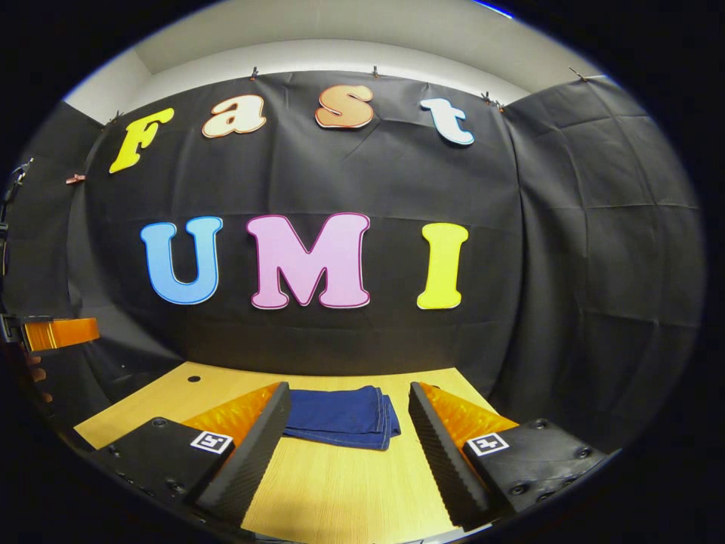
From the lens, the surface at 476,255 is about 0.759 m away.
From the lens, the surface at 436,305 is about 0.745 m away.
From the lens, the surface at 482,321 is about 0.787 m away.
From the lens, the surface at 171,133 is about 0.559 m away.
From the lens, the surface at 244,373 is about 0.751 m away.
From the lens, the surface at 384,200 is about 0.704 m away.
